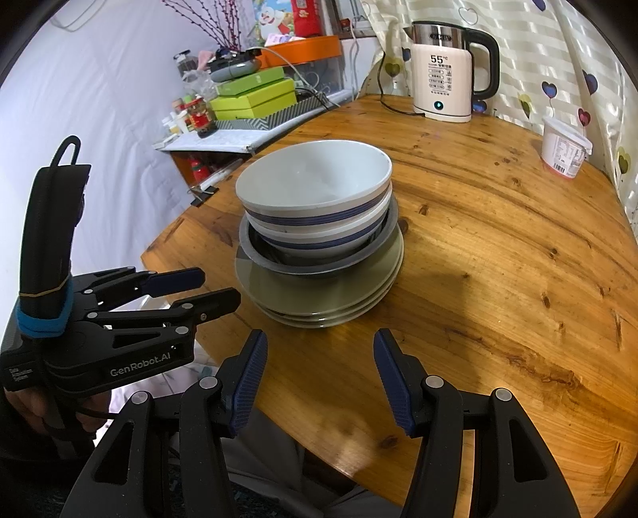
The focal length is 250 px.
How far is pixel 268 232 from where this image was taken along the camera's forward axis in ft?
0.50

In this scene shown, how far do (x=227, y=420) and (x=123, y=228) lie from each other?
3.962ft

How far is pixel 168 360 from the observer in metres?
0.10

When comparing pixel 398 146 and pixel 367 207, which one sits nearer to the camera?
pixel 367 207

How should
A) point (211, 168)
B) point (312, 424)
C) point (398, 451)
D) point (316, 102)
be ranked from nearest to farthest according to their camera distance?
point (398, 451), point (312, 424), point (316, 102), point (211, 168)

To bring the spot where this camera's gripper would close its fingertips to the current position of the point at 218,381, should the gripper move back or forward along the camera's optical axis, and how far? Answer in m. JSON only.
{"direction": "back", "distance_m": 0.054}

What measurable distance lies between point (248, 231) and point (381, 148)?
28.9cm

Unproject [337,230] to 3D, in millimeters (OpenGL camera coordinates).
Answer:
(11, 24, -143)

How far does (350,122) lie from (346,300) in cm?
44.9

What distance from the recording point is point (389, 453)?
0.426ft

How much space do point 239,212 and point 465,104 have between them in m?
0.52

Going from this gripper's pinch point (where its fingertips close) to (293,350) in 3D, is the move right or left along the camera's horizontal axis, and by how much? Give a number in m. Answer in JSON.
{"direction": "left", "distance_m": 0.022}

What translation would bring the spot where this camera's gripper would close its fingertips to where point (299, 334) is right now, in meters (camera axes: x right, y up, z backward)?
(-0.017, -0.016, -0.072)

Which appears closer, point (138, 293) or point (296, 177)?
point (138, 293)

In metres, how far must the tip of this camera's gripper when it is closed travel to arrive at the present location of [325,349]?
0.07

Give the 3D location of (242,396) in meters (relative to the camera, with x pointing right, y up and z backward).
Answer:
(-0.026, -0.043, -0.074)

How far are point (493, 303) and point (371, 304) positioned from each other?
11.5 centimetres

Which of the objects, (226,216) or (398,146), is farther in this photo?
(398,146)

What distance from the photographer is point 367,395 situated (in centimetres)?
16.0

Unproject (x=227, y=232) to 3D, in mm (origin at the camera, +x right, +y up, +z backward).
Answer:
(-120, 51, -304)

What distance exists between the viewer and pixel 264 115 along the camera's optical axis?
53.3 centimetres

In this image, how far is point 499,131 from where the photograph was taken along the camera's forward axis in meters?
0.37

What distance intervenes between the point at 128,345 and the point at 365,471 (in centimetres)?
16.6

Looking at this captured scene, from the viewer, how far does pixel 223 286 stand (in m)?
0.25

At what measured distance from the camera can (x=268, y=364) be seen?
0.622 ft

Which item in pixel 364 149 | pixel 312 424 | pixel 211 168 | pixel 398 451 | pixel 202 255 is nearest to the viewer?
pixel 398 451

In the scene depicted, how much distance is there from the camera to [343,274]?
0.18 metres
